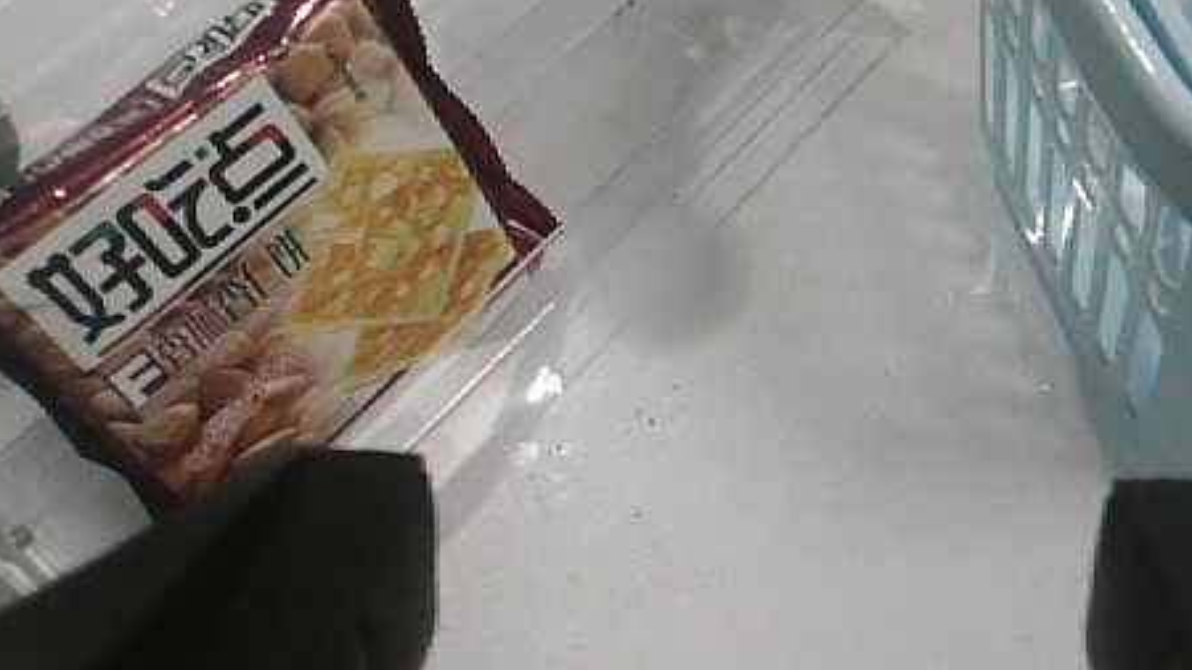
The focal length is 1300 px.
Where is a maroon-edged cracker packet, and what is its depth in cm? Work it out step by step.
Location: (287, 218)
Edge pixels: (46, 403), (452, 93)
Size in pixels = sqrt((452 - 46)^2 + (403 - 93)^2) = 511 px
True size: about 13.6 cm
Distance = focal length * true size / size in pixels = 1300 * 13.6 / 511 = 34.6 cm
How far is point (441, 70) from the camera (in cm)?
50.4
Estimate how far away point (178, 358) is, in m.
0.342
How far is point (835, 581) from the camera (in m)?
0.383
